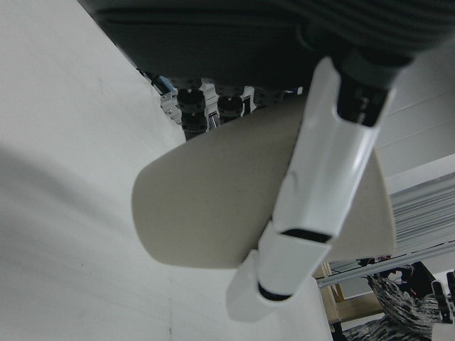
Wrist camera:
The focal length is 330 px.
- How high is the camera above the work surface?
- 9.5 inches
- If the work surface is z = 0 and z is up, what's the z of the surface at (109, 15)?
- 8.2 inches
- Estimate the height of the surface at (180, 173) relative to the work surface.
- 7.5 inches
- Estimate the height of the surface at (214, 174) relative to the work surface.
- 8.0 inches
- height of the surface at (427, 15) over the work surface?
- 10.4 inches
